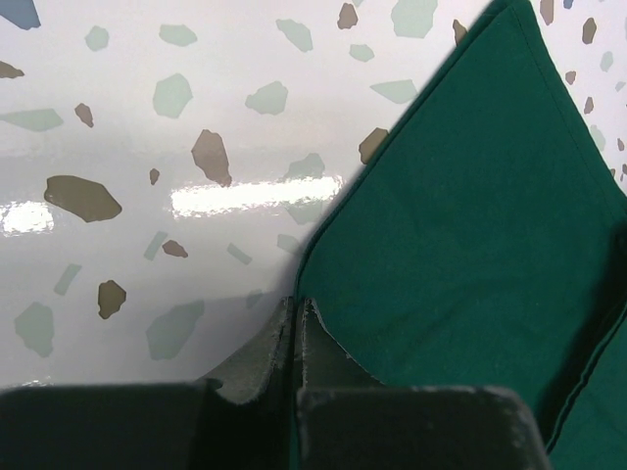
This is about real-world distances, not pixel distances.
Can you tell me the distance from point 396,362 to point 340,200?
0.080 meters

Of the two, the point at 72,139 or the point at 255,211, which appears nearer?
the point at 72,139

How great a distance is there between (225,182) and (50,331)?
73mm

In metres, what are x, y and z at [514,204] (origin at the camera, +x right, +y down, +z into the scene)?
(0.104, -0.018, 0.202)

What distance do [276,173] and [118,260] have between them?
0.063 metres

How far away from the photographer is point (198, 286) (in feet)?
0.449

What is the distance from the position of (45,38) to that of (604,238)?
30.1 centimetres

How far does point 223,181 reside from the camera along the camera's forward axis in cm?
13.7

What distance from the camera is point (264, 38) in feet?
0.453

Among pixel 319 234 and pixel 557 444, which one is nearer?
pixel 319 234

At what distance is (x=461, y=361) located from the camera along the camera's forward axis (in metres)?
0.196

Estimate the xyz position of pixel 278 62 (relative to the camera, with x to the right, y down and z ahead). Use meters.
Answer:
(-0.015, -0.066, 0.141)

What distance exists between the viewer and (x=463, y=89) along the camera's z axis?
0.178 metres

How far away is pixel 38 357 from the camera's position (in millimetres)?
117

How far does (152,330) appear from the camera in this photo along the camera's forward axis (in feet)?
0.432

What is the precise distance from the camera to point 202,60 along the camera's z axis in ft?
0.425

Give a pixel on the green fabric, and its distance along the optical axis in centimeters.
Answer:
(470, 225), 18.9 centimeters

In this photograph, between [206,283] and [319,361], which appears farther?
[206,283]
